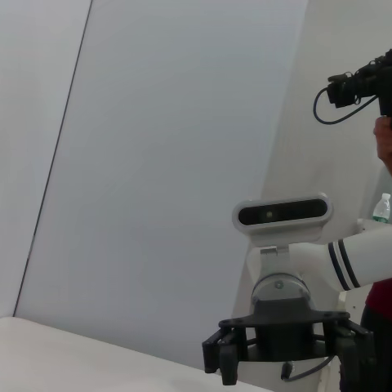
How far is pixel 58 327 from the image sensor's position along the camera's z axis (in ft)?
3.002

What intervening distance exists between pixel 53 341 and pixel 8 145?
0.330 metres

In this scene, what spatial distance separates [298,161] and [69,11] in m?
1.343

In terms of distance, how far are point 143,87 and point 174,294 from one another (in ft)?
1.281

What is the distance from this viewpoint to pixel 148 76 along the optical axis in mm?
934

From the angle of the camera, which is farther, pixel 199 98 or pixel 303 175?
pixel 303 175

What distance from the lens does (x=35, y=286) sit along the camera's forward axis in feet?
3.024

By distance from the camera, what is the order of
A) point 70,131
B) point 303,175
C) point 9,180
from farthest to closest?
point 303,175 → point 70,131 → point 9,180

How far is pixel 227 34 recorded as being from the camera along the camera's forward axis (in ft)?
3.061

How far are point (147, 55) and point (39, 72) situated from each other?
21.1cm

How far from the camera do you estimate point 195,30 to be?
3.068ft

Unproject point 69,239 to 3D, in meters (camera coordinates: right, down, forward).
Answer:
(-0.234, 0.081, 0.923)

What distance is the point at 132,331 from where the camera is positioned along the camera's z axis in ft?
2.992

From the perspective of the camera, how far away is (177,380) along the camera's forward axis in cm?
78.2

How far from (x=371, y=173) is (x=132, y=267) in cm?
143.6

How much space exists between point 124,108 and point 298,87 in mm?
1301

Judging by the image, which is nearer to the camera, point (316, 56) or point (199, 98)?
point (199, 98)

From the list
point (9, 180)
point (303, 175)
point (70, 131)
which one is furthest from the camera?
point (303, 175)

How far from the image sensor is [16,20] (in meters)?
0.722

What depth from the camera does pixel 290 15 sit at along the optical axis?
931 mm

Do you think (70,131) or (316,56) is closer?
(70,131)

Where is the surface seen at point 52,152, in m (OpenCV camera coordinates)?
(-0.266, -0.081, 0.922)

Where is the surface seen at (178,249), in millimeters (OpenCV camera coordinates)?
(-32, 99, 916)
